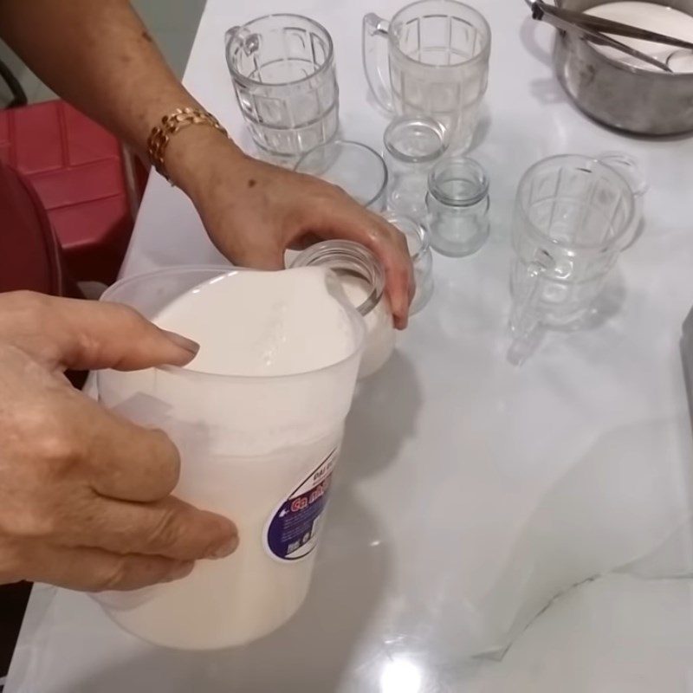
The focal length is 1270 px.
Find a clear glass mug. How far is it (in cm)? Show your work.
Pixel: (565, 242)
Edges: (518, 364), (594, 158)
Span in pixels = sqrt((594 - 518)^2 + (364 - 158)^2) = 220 px
Real span ≈ 15.6 cm
Depth = focal length * real span / span in pixels = 1270 * 15.6 / 220 = 90.1 cm
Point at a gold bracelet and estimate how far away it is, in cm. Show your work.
Pixel: (175, 127)
Edges: (149, 154), (206, 111)
Span in pixels = sqrt((206 - 149)^2 + (154 - 111)^2) = 71 px
Real span ≈ 5.2 cm
Depth = focal length * real span / span in pixels = 1270 * 5.2 / 71 = 93.0 cm
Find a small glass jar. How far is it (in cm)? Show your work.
Pixel: (359, 293)
Edges: (333, 241), (388, 357)
Span in pixels = sqrt((388 - 333)^2 + (357 - 241)^2) = 128 px
Real span ≈ 7.8 cm
Depth = focal length * real span / span in pixels = 1270 * 7.8 / 128 = 77.4 cm
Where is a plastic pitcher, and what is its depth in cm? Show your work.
Pixel: (235, 477)
Edges: (227, 269), (237, 644)
Span in pixels = sqrt((237 - 227)^2 + (644 - 269)^2) = 375 px
Real span ≈ 20.0 cm
Depth = focal length * real span / span in pixels = 1270 * 20.0 / 375 = 67.7 cm
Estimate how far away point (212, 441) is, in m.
0.657
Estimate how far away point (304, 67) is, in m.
1.022
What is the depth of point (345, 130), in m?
1.017
